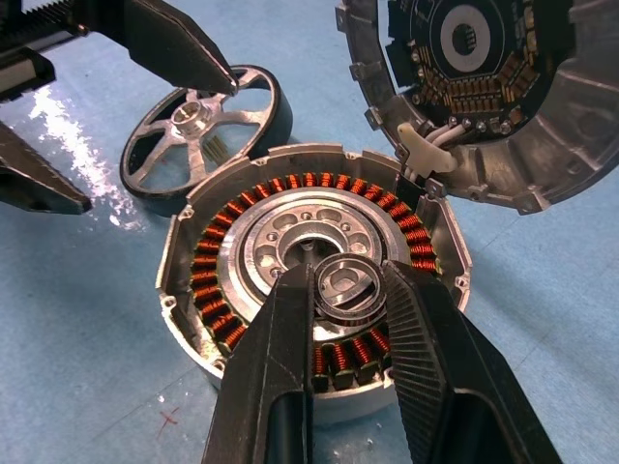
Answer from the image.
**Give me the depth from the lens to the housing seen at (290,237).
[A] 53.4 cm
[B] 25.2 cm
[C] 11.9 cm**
[C] 11.9 cm

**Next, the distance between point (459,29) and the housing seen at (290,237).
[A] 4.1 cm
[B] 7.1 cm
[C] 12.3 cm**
[B] 7.1 cm

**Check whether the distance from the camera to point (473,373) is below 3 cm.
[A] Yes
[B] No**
[B] No

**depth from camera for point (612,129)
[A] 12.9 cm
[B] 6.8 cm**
[B] 6.8 cm

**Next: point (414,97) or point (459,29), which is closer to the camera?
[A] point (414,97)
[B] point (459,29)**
[B] point (459,29)

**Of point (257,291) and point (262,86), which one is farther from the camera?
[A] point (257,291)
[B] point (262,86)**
[B] point (262,86)

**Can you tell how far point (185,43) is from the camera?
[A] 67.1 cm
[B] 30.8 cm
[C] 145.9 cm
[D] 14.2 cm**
[D] 14.2 cm

